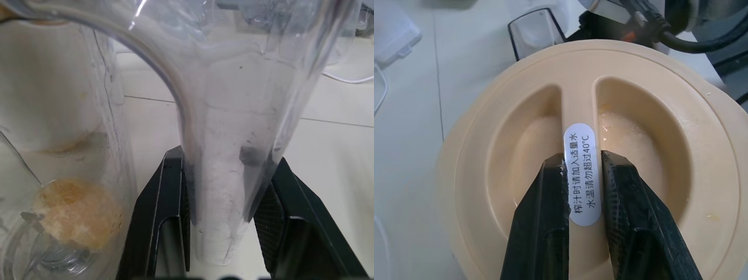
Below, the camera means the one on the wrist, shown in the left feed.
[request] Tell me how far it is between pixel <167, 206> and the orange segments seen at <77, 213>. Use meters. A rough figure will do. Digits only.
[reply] 0.08
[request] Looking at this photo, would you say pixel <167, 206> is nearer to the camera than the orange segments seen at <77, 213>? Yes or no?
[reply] yes
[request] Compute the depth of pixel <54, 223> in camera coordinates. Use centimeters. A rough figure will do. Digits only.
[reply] 12
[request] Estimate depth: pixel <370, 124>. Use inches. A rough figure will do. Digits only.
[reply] 10
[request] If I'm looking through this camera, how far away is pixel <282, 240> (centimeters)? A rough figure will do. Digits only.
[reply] 6
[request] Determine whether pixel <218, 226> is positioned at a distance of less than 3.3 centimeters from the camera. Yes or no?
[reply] no
